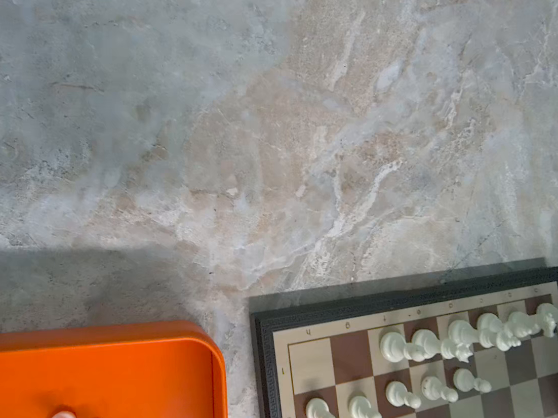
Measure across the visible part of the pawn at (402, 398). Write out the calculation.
Actual size ≈ 2.5 cm
Opposite edges: (387, 385), (415, 409)
Size in pixels = √((415 - 387)² + (409 - 385)²) = 37 px
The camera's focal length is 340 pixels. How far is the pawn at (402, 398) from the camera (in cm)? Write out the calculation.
Depth = focal length · actual size / size in pixels = 340 · 2.5 / 37 = 23.0 cm
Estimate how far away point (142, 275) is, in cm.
22.9
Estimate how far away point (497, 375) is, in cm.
27.8
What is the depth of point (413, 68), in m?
0.301
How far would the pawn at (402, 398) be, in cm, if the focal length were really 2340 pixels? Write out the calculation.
Depth = focal length · actual size / size in pixels = 2340 · 2.5 / 37 = 158.1 cm
